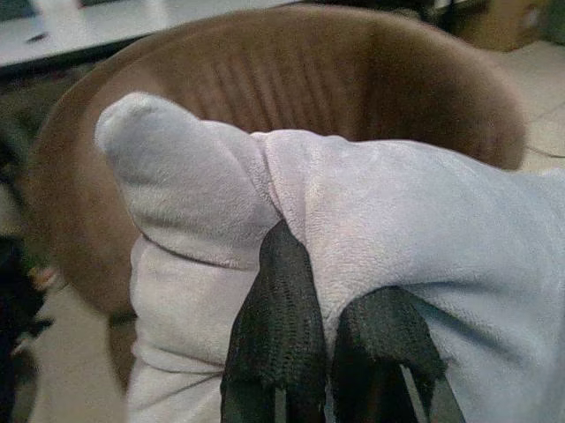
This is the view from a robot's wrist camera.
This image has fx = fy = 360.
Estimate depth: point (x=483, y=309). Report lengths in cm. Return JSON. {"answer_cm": 8.9}
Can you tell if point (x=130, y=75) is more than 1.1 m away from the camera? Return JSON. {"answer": false}
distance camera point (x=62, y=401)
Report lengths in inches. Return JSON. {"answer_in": 35.1}
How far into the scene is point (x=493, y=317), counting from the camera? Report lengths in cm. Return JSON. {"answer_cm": 9.1}
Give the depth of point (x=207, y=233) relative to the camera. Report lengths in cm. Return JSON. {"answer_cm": 10.2}
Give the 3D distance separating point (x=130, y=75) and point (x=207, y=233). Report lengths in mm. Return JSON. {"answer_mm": 641}
